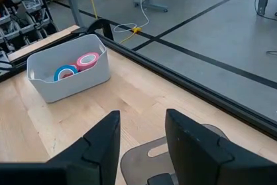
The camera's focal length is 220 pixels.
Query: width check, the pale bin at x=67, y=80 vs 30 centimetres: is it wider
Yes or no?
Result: no
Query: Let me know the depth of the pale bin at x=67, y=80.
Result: ~50.3 centimetres
